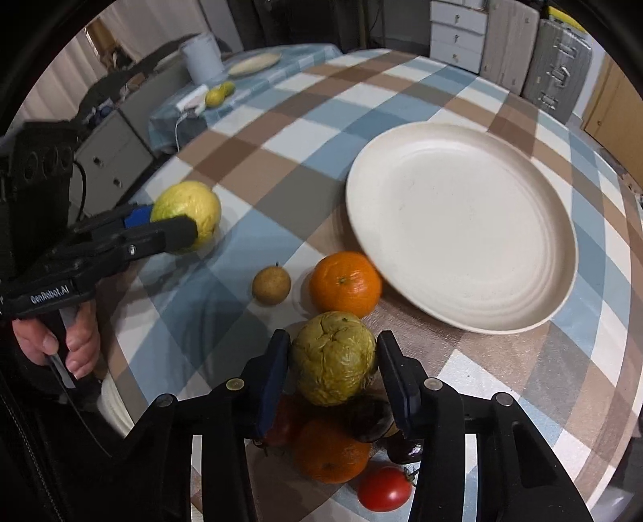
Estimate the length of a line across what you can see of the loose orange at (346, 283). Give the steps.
True span ≈ 4.1 cm
Endpoints: (310, 278), (381, 288)
Span in the image = √((381 − 310)² + (288 − 278)²) = 72 px
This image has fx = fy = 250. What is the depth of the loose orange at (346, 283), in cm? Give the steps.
Depth = focal length × true span ÷ span in the image = 250 × 4.1 ÷ 72 = 14.2 cm
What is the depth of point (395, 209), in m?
0.181
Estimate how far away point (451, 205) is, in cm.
17.8
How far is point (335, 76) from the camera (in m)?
0.308
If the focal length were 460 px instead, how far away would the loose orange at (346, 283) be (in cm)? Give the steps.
Depth = focal length × true span ÷ span in the image = 460 × 4.1 ÷ 72 = 26.2 cm
